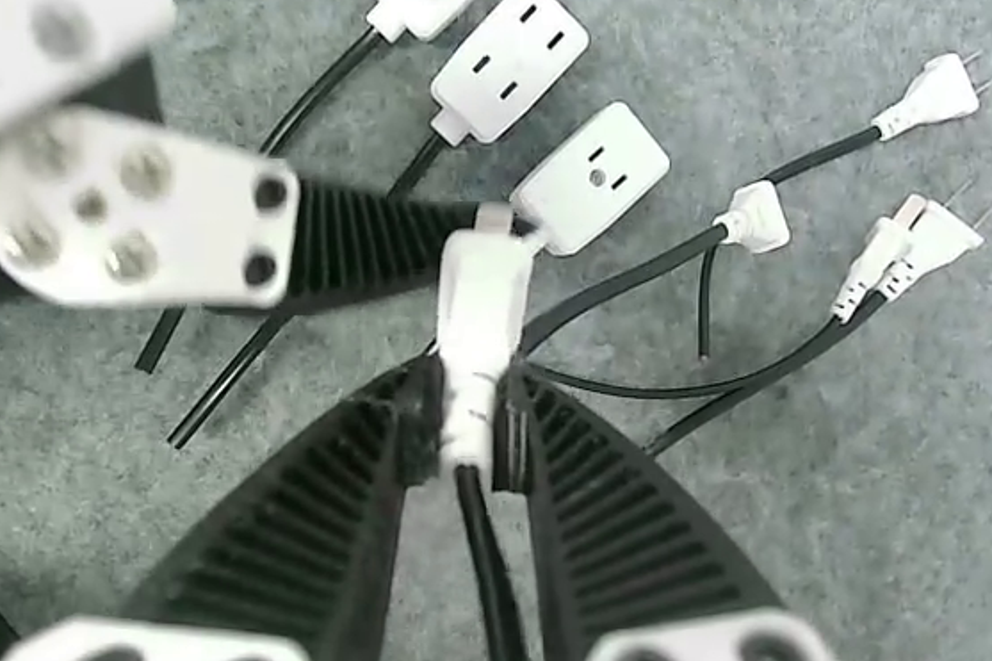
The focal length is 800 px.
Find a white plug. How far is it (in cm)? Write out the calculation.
Location: (608, 164)
Edges: (539, 226), (647, 130)
Size in the image = √((647 - 539)² + (226 - 130)²) = 144 px
Physical size ≈ 4.8 cm
Depth = focal length × physical size / size in the image = 800 × 4.8 / 144 = 26.7 cm
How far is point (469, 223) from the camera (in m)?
0.149
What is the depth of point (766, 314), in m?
0.290
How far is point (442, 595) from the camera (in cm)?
26.9
